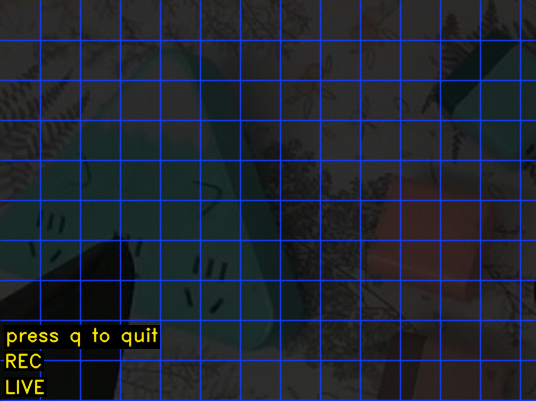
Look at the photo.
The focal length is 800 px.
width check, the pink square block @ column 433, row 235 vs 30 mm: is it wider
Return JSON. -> {"estimate": true}
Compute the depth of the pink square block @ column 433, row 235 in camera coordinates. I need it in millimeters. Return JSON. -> {"estimate_mm": 315}
